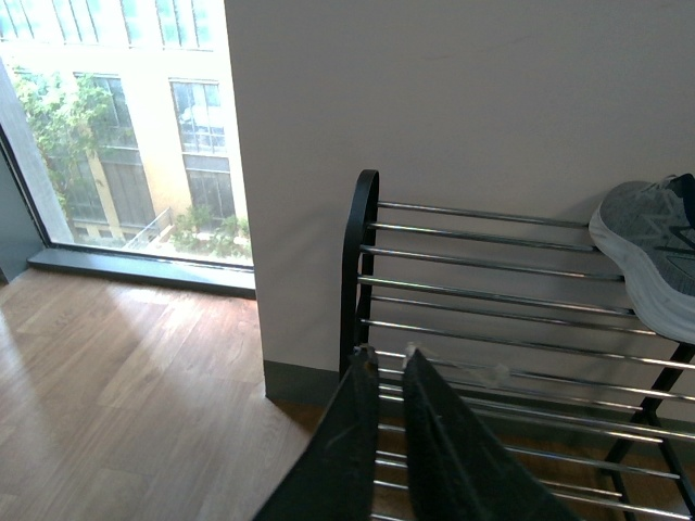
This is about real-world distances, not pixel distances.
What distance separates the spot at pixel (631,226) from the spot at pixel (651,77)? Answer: 16.6 centimeters
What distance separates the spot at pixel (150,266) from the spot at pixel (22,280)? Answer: 36.9 centimeters
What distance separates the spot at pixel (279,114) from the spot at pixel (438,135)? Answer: 19.7 centimeters
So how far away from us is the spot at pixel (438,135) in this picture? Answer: 51.6 centimeters
